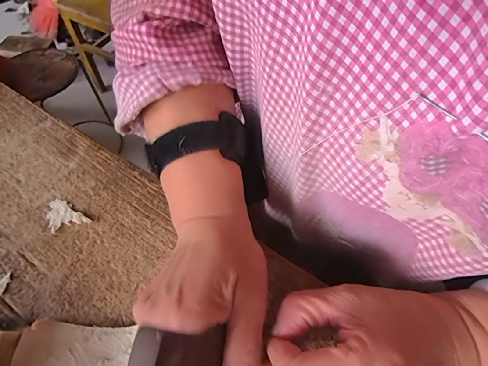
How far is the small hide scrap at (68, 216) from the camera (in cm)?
29.0
